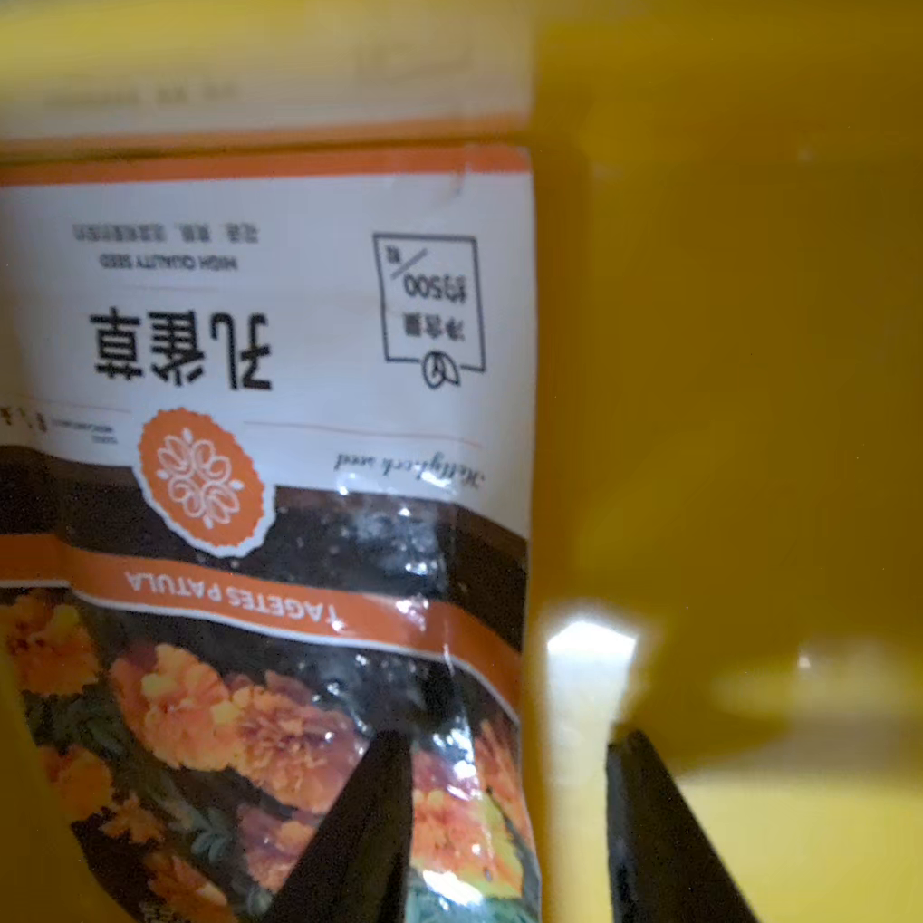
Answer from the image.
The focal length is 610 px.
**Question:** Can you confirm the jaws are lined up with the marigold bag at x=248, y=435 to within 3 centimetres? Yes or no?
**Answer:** No.

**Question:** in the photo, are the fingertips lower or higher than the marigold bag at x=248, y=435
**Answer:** Lower.

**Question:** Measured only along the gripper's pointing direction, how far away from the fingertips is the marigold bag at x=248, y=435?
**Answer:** 22 millimetres.

